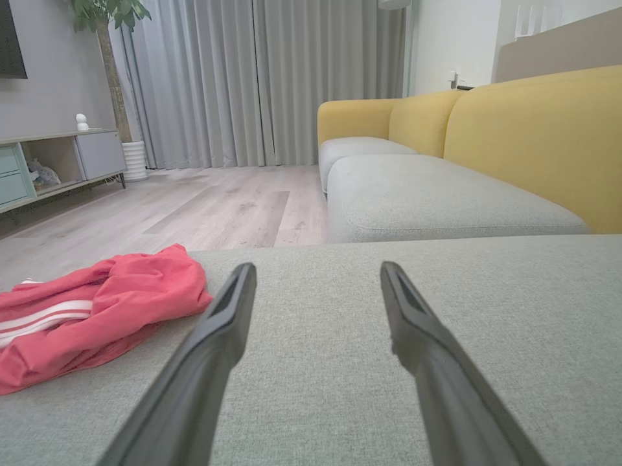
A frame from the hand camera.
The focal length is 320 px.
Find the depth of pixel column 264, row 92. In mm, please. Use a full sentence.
Seen from the camera, pixel column 264, row 92 lies at a depth of 3504 mm.
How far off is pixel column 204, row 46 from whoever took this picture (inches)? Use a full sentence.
The camera sees pixel column 204, row 46 at a depth of 132.0 in.
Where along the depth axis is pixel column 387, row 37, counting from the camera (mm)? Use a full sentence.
In this image, the depth of pixel column 387, row 37 is roughly 3357 mm.
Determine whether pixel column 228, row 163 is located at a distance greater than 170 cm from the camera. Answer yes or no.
yes
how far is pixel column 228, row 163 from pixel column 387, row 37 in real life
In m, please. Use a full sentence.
The Euclidean distance from pixel column 387, row 37 to pixel column 228, row 163 measures 2.182 m.
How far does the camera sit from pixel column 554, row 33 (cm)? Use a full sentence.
Pixel column 554, row 33 is at a depth of 126.9 cm.
